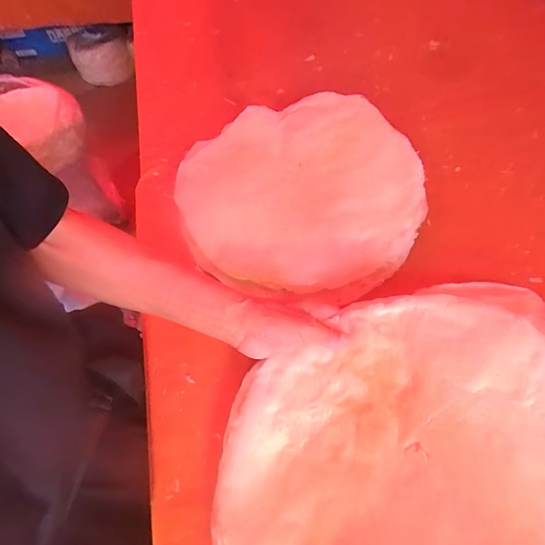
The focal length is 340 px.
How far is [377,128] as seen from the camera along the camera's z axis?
55.0 centimetres

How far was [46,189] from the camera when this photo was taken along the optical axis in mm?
300

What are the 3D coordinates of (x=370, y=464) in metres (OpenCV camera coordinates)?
(0.092, 0.180, 0.321)

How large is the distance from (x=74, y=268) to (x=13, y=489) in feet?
0.608

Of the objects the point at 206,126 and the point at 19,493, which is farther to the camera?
the point at 206,126

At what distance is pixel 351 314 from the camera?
0.386m

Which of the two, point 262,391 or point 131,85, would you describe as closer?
point 262,391

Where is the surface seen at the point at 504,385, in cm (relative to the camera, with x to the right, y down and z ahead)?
(21.4, 10.5, 31.9)

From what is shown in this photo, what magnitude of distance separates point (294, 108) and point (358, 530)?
602 mm

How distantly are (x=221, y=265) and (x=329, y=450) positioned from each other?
26.7 cm

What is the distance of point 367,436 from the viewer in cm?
33.3

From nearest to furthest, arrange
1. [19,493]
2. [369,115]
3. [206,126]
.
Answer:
[19,493] → [369,115] → [206,126]

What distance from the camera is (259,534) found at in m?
0.310

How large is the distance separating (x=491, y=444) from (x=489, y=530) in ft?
0.213

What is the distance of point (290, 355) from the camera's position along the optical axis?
37.5 centimetres

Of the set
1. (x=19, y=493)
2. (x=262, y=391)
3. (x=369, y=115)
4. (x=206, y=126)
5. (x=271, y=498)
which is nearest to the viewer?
(x=19, y=493)

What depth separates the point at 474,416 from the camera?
0.318m

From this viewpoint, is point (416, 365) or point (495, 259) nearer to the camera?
point (416, 365)

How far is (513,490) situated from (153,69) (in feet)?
3.147

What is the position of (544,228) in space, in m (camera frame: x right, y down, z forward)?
(0.381, -0.061, 0.488)

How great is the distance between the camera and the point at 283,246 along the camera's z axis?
49.1 centimetres

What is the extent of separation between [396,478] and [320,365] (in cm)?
12.1

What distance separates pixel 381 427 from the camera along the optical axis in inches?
13.16
